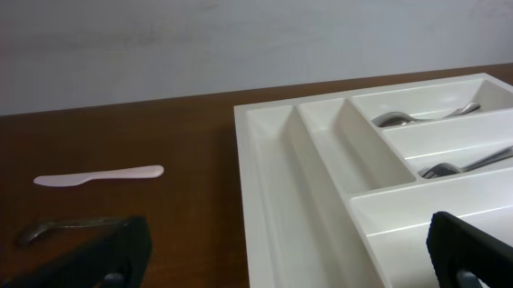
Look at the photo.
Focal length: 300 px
distance from camera to the spoon at (398, 116):
0.468 metres.
end effector lateral offset to the spoon at (398, 116):
Right 0.169 metres.
the tray at (340, 200) lateral side relative to the gripper:
Right.
the tray at (340, 200) along-axis offset from the fingertips:
0.143 metres.
